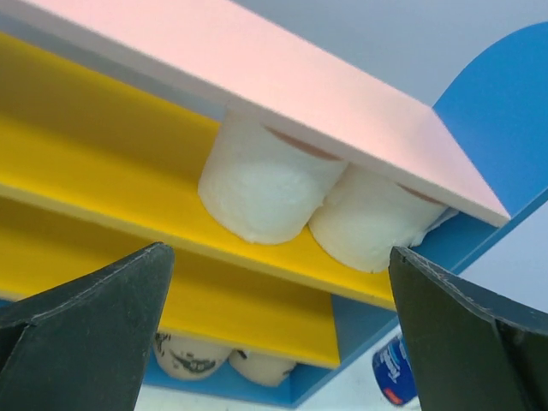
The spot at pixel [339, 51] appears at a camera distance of 53.9 cm.
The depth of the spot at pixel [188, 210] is 32.5 cm.
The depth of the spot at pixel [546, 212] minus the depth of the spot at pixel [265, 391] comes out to 20.0 cm.
